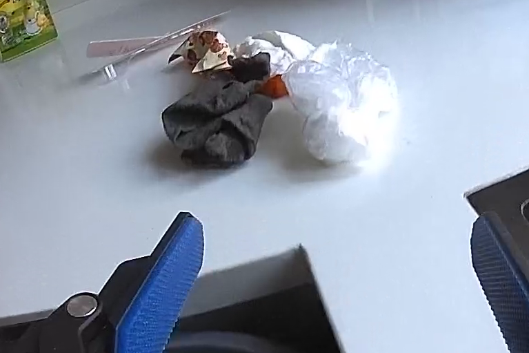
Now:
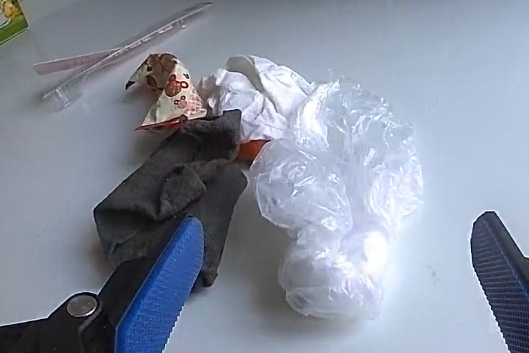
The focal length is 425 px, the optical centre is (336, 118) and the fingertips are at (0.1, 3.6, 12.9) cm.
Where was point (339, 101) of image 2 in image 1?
[337, 54]
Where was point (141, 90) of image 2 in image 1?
[181, 63]
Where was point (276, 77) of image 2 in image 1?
[292, 39]
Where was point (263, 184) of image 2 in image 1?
[285, 99]
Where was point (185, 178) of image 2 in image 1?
[234, 88]
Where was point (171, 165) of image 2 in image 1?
[220, 86]
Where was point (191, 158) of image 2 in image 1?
[235, 81]
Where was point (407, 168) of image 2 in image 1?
[386, 78]
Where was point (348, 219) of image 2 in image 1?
[348, 97]
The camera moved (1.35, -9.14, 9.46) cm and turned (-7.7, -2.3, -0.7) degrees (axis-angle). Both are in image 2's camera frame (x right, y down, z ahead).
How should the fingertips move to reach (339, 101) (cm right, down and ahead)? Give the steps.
In image 1: (337, 54)
Lens distortion: small
Without the rotation = (337, 54) rotated by (7.7, 2.3, 0.7) degrees = (356, -6)
Parallax in y = -6 - 101 = -107 px
Pixels from centre = -6 - 118 = -124 px
Depth = (focal length × move down - pixels from centre × move ahead) / parallax = (425 × (-9.14) - (-124) × 9.46) / (-107) = (-3884.5 - (-1173.04)) / (-107) = -2711.46 / (-107) = 25.3 cm
Right of the camera = (x - centre x) × depth / focal length = (339 - 336) × 25.3 / 425 = 0.2 cm
Down from the camera = (y - centre y) × depth / focal length = (101 - 118) × 25.3 / 425 = -1.0 cm
Offset = (right, down, depth) - fingertips = (0.2, -1.0, 25.3) - (0.1, 3.6, 12.9) = (0.1, -4.6, 12.4) cm
If I closed now, would that point be between the fingertips? no
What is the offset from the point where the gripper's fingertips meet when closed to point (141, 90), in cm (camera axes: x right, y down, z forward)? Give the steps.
In image 1: (181, 63)
Lens distortion: large, but it has little effect on this depth
Without the rotation = (181, 63) rotated by (7.7, 2.3, 0.7) degrees = (197, 3)
Parallax in y = 3 - 90 = -87 px
Pixels from centre = 3 - 118 = -115 px
Depth = (focal length × move down - pixels from centre × move ahead) / parallax = (425 × (-9.14) - (-115) × 9.46) / (-87) = (-3884.5 - (-1087.9)) / (-87) = -2796.6 / (-87) = 32.1 cm
Right of the camera ≈ -16.0 cm
Down from the camera ≈ -2.4 cm
Offset = (right, down, depth) - fingertips = (-16.0, -2.4, 32.1) - (0.1, 3.6, 12.9) = (-16.1, -6.0, 19.2) cm
If I closed now, would that point be between the fingertips? no
